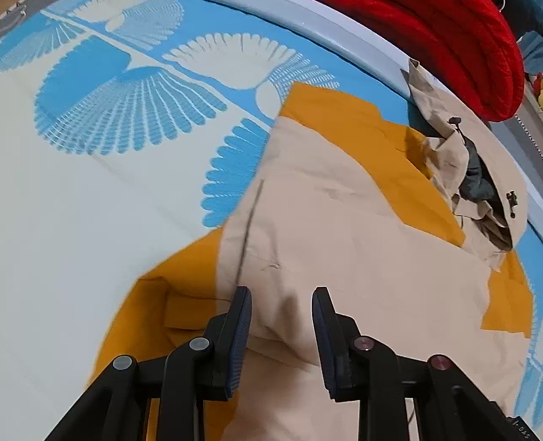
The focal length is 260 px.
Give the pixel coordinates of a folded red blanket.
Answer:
(418, 11)

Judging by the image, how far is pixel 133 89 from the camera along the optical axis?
0.23 meters

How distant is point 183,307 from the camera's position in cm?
16.5

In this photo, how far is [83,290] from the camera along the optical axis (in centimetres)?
16.0

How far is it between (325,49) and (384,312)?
37.7 cm

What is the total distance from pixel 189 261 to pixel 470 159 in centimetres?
34.0

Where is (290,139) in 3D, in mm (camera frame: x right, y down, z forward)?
(17, -71, 221)

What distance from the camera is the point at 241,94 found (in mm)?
260

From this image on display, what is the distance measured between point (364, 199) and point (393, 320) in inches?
4.32

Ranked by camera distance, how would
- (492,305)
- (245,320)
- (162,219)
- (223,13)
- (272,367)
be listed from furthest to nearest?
1. (223,13)
2. (492,305)
3. (162,219)
4. (272,367)
5. (245,320)

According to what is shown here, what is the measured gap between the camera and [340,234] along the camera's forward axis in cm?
20.5

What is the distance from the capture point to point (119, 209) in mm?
189

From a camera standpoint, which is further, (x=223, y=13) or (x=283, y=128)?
(x=223, y=13)

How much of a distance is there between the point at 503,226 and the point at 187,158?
412 millimetres

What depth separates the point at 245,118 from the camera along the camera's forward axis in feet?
0.82

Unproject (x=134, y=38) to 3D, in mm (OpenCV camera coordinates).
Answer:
(-188, -246, 252)

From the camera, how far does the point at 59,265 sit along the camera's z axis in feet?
0.52

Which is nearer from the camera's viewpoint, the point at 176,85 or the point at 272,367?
the point at 272,367
